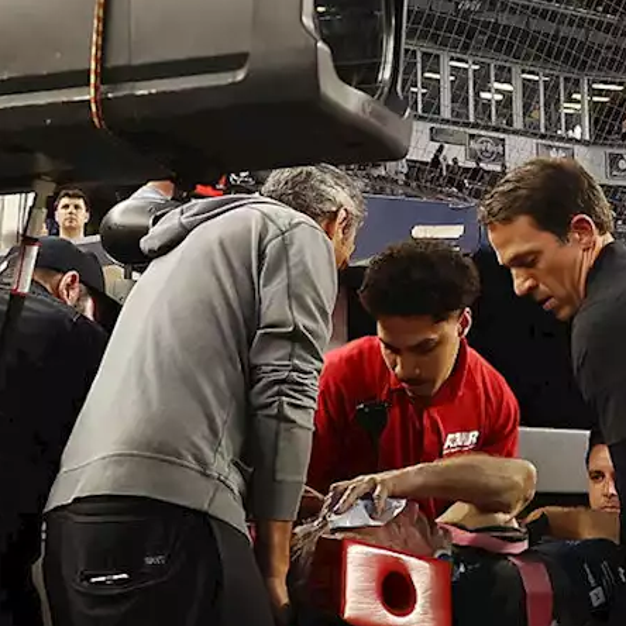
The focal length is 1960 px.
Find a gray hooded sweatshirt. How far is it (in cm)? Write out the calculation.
Pixel: (212, 367)
Edge pixels: (162, 501), (274, 200)
Size in the image = √((274 − 162)² + (501 − 200)²) = 321 px
True size ≈ 60.7 cm
Depth = focal length × true size / size in the image = 1960 × 60.7 / 321 = 370.6 cm
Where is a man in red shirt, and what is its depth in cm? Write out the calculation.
Pixel: (409, 374)
Edge pixels: (384, 467), (449, 247)
Size in the image = √((449 − 384)² + (467 − 247)²) = 229 px
True size ≈ 51.0 cm
Depth = focal length × true size / size in the image = 1960 × 51.0 / 229 = 436.5 cm
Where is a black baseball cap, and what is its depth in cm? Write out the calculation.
Pixel: (69, 262)
Edge pixels: (10, 251), (119, 303)
Size in the image = √((119 − 10)² + (303 − 251)²) = 121 px
True size ≈ 28.8 cm
Depth = focal length × true size / size in the image = 1960 × 28.8 / 121 = 466.5 cm
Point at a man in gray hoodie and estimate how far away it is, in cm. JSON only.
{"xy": [196, 485], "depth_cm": 361.0}
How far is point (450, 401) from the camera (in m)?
4.35
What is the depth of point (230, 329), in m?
3.75
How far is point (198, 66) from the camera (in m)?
2.54
